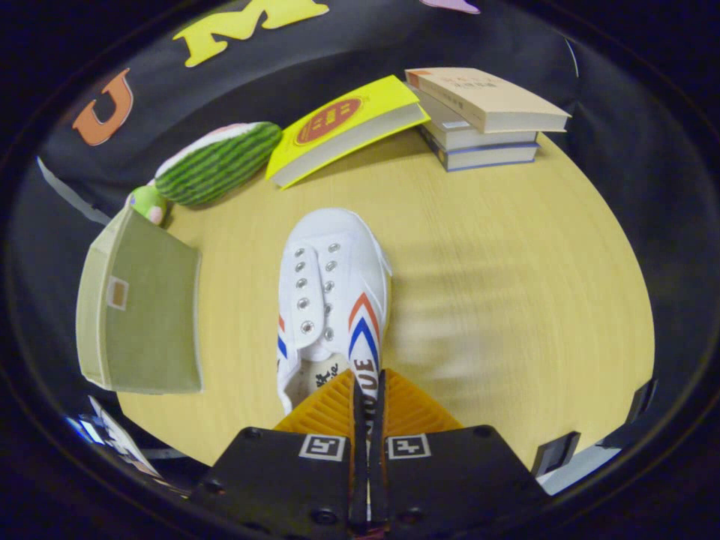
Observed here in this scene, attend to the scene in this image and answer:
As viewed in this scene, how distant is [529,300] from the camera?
20.9 centimetres

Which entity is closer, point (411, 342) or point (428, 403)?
point (428, 403)

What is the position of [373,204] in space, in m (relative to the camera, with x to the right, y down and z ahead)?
(0.018, -0.098, 0.305)

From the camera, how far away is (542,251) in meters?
0.226

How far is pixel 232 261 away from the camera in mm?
322

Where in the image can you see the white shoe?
(329,300)

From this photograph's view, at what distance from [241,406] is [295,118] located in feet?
2.268

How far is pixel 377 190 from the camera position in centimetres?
31.5

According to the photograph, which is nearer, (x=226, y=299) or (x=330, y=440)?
(x=330, y=440)

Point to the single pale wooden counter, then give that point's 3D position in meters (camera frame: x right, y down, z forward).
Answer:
[516,300], at (0.163, 0.036, 0.213)

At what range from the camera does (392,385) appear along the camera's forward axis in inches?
4.64

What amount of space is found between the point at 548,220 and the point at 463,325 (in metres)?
0.203

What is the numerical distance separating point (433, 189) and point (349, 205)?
11.6 centimetres

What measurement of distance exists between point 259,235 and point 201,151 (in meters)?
0.219

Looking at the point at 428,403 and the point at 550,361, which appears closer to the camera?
the point at 428,403

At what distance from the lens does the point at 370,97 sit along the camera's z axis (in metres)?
0.274

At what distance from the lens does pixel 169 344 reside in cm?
23.8

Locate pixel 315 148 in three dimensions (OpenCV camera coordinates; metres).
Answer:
(-0.064, -0.197, 0.297)

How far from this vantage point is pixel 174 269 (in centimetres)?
29.1
